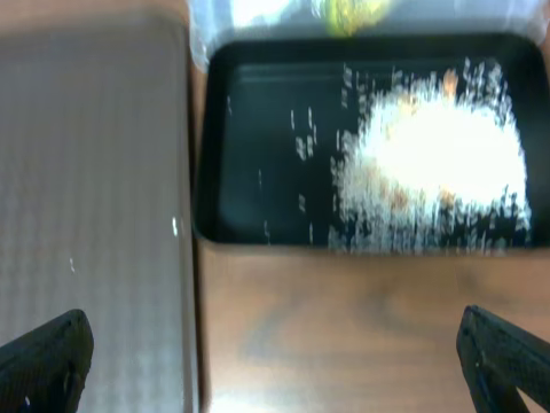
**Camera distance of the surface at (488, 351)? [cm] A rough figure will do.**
8 cm

